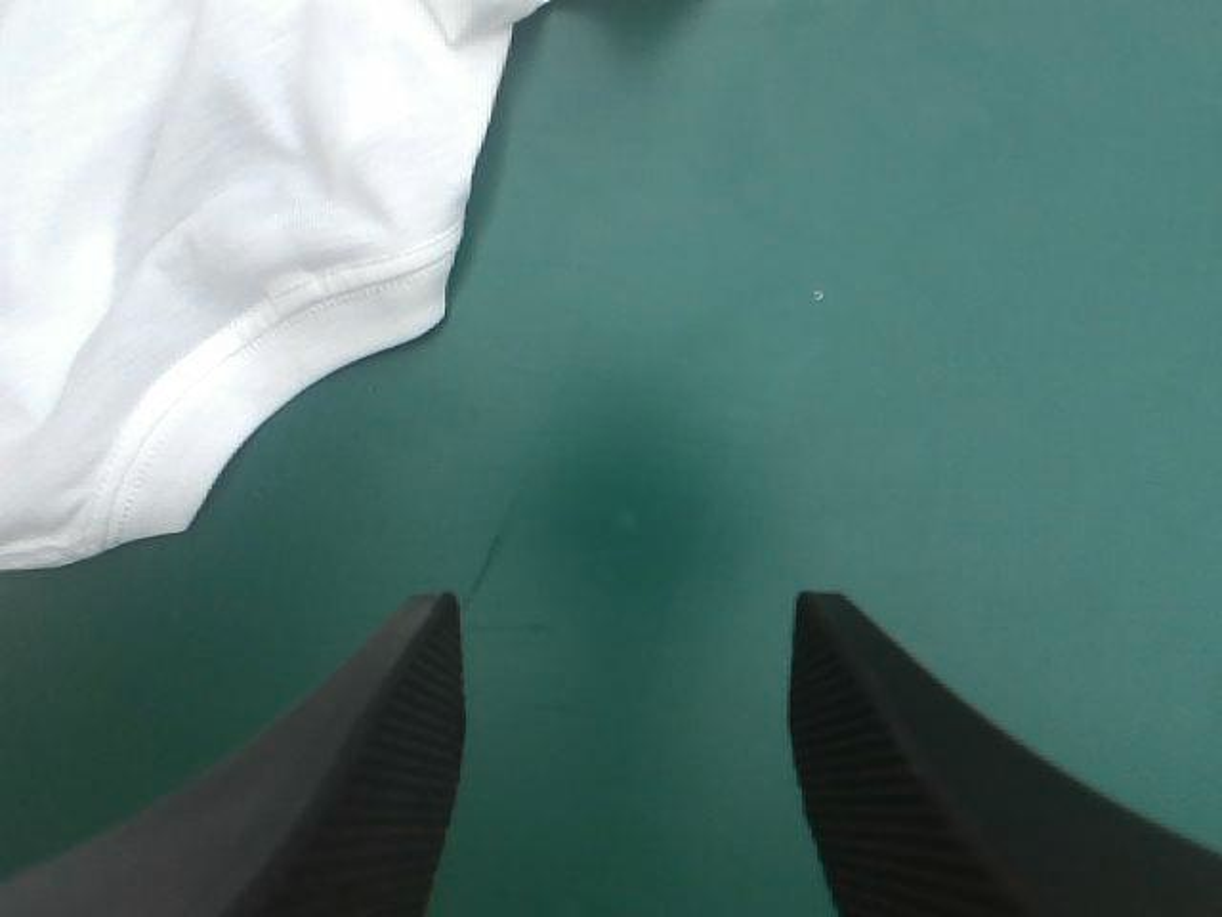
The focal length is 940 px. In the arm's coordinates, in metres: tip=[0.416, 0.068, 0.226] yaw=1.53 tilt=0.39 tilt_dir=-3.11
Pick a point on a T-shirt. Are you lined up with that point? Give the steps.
T-shirt: pixel (191, 251)
Spot straight below the gripper: (627, 542)
Offset right in the picture ≈ -0.115 m
Offset up in the picture ≈ 0.076 m
Picture right, in the arm's axes = (cos(yaw), sin(yaw)) = (cos(1.53), sin(1.53)) = (0.041, 0.999)
Picture up, in the arm's axes = (-sin(yaw), cos(yaw)) = (-0.999, 0.041)
Move = offset right × picture right + offset up × picture up = -0.115 × (0.041, 0.999) + 0.076 × (-0.999, 0.041) = (-0.081, -0.112) m
Goal = tip + move = (0.416, 0.068) + (-0.081, -0.112) = (0.335, -0.044) m
Distance to move = √((-0.081)² + (-0.112)²) = 0.138 m
Lined up (within 0.02 m)? 0.138 ≥ 0.02, so no
